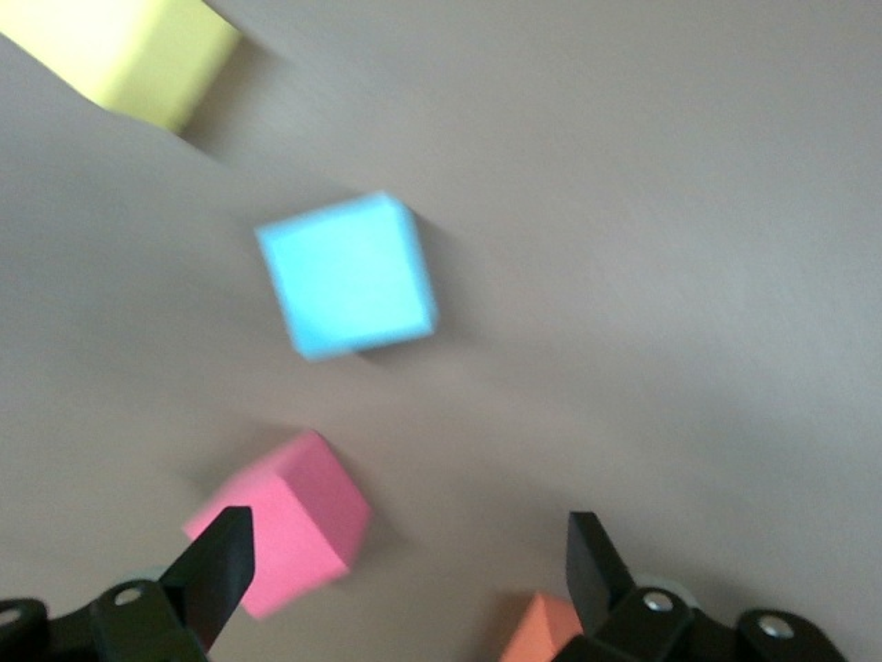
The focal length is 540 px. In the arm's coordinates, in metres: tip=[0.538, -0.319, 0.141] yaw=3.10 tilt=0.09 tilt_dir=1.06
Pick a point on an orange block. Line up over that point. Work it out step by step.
Orange block: pixel (549, 624)
Where the gripper would land: (437, 403)
Error right in the image ≈ 0.062 m
Error up in the image ≈ -0.123 m
Image right, in the arm's axes = (cos(yaw), sin(yaw)) = (cos(3.10), sin(3.10)) = (-0.999, 0.042)
Image up, in the arm's axes = (-sin(yaw), cos(yaw)) = (-0.042, -0.999)
Move = error right × image right + error up × image up = 0.062 × (-0.999, 0.042) + (-0.123) × (-0.042, -0.999) = (-0.057, 0.125) m
New position = tip + move = (0.538, -0.319) + (-0.057, 0.125) = (0.481, -0.194) m
Distance to move = √((-0.057)² + 0.125²) = 0.137 m
Already lined up (within 0.02 m)? 0.137 ≥ 0.02, so no
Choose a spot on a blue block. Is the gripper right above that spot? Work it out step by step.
Blue block: pixel (347, 265)
Where the gripper would land: (437, 403)
Error right in the image ≈ -0.035 m
Error up in the image ≈ 0.082 m
Image right, in the arm's axes = (cos(yaw), sin(yaw)) = (cos(3.10), sin(3.10)) = (-0.999, 0.042)
Image up, in the arm's axes = (-sin(yaw), cos(yaw)) = (-0.042, -0.999)
Move = error right × image right + error up × image up = -0.035 × (-0.999, 0.042) + 0.082 × (-0.042, -0.999) = (0.032, -0.083) m
New position = tip + move = (0.538, -0.319) + (0.032, -0.083) = (0.570, -0.402) m
Distance to move = √(0.032² + (-0.083)²) = 0.089 m
Lined up (within 0.02 m)? 0.089 ≥ 0.02, so no
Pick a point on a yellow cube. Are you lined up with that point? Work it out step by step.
Yellow cube: pixel (145, 58)
Where the gripper would land: (437, 403)
Error right in the image ≈ -0.121 m
Error up in the image ≈ 0.171 m
Image right, in the arm's axes = (cos(yaw), sin(yaw)) = (cos(3.10), sin(3.10)) = (-0.999, 0.042)
Image up, in the arm's axes = (-sin(yaw), cos(yaw)) = (-0.042, -0.999)
Move = error right × image right + error up × image up = -0.121 × (-0.999, 0.042) + 0.171 × (-0.042, -0.999) = (0.114, -0.176) m
New position = tip + move = (0.538, -0.319) + (0.114, -0.176) = (0.652, -0.495) m
Distance to move = √(0.114² + (-0.176)²) = 0.210 m
Lined up (within 0.02 m)? 0.210 ≥ 0.02, so no
